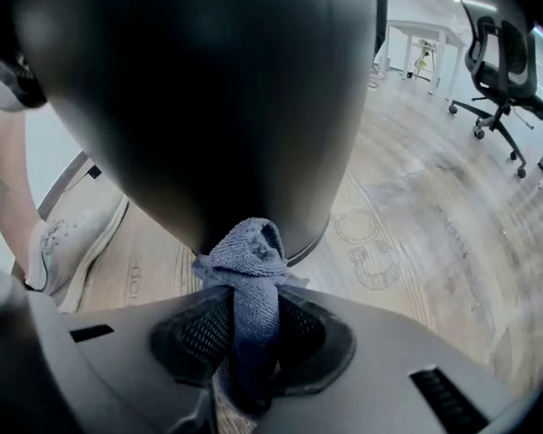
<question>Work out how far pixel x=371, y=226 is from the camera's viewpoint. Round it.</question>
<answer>Looks like 0.19 m.</answer>
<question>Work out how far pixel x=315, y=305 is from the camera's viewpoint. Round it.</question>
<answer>Looks like 0.07 m.</answer>
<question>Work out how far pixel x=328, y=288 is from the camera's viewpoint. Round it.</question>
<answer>Looks like 0.15 m.</answer>
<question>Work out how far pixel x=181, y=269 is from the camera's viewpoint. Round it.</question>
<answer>Looks like 0.17 m.</answer>
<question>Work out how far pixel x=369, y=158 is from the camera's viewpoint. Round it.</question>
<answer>Looks like 0.26 m.</answer>
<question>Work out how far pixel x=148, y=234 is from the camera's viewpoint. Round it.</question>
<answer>Looks like 0.21 m.</answer>
